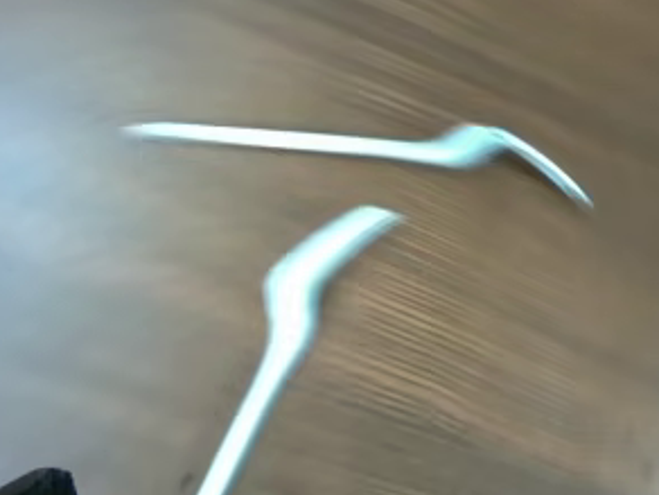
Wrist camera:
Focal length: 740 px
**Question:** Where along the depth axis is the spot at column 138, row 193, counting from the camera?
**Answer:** 10.8 in

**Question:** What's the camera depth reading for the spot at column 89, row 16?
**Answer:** 10.9 in

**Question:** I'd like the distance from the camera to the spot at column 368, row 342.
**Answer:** 11.0 in

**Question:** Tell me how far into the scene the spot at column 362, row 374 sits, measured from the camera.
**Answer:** 10.9 in

